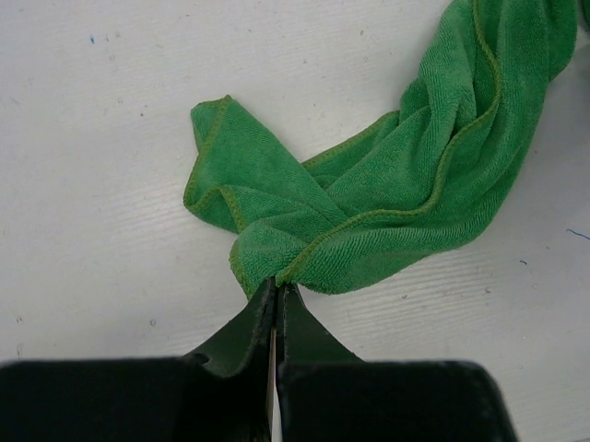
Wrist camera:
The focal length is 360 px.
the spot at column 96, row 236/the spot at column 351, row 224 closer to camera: spot at column 351, row 224
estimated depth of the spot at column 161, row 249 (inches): 9.7
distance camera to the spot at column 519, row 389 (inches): 9.5
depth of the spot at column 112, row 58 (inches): 9.8
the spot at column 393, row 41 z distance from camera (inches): 9.7
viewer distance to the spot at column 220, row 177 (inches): 9.1
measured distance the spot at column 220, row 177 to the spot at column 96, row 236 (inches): 3.9
